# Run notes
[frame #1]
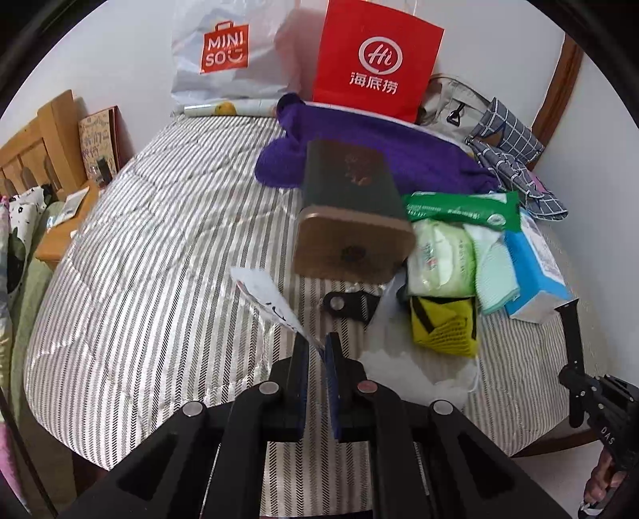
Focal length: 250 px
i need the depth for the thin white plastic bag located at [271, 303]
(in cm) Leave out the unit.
16.7
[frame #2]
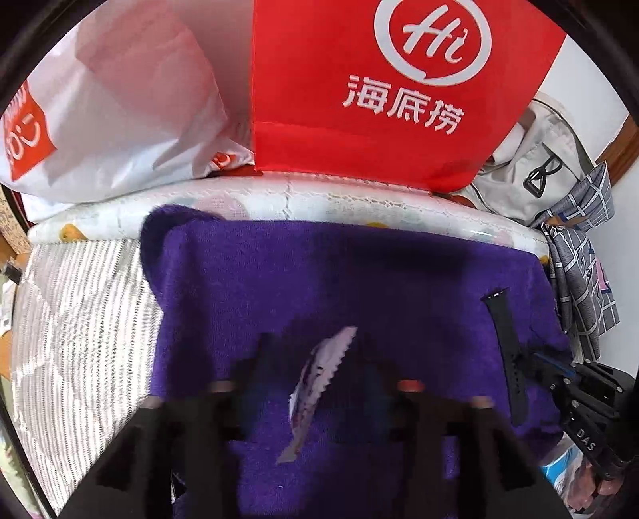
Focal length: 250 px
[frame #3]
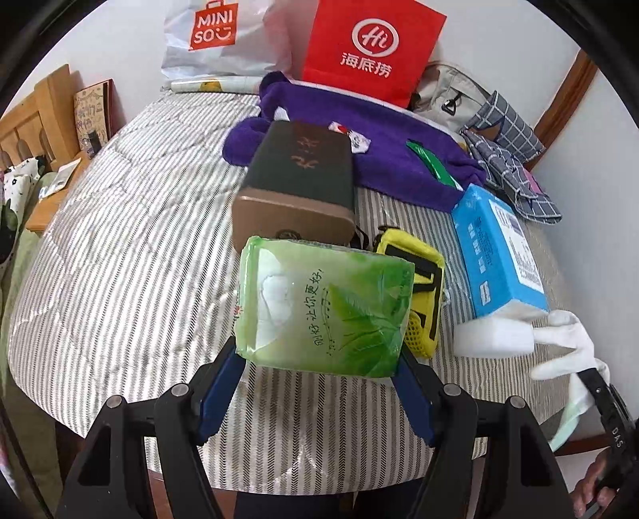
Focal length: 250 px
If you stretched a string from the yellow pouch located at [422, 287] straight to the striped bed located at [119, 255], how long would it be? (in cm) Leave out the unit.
26.5
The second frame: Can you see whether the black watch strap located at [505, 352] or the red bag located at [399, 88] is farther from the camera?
black watch strap
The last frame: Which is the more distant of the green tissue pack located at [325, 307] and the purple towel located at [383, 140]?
purple towel
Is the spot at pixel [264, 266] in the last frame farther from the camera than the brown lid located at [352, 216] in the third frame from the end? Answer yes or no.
No.
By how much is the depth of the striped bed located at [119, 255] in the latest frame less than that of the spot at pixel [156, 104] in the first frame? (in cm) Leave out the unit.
26.6
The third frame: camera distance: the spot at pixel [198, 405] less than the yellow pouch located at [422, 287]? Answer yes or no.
Yes.
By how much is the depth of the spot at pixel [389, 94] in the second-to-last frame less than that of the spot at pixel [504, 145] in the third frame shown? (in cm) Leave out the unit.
25.9
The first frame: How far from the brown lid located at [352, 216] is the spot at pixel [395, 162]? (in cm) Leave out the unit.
24.9
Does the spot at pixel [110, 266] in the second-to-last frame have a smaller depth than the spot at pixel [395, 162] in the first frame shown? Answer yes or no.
Yes.
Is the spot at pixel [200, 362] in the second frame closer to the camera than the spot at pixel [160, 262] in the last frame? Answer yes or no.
Yes.
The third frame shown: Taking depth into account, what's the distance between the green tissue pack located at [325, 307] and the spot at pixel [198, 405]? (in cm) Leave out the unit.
5.8
